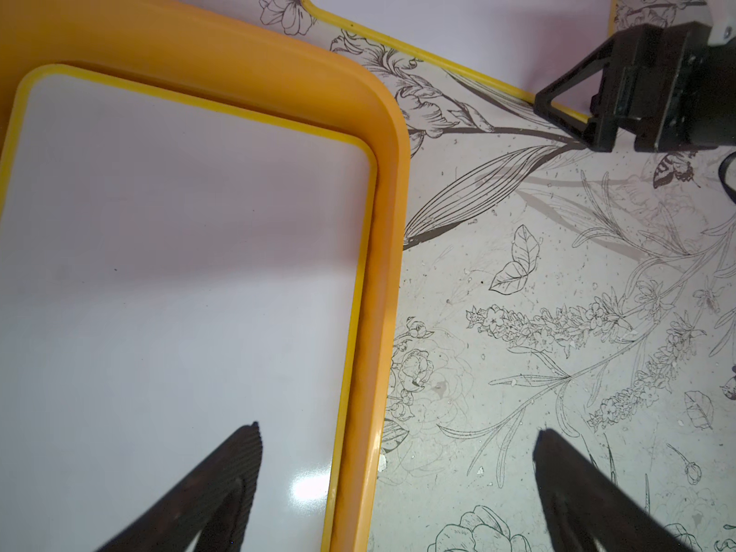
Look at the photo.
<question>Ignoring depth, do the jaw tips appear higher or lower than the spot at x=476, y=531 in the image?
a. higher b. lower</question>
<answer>a.</answer>
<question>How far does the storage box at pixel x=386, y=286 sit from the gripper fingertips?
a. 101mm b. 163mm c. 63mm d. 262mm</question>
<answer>a.</answer>
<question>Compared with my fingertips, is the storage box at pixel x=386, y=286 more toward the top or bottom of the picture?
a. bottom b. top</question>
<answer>b.</answer>
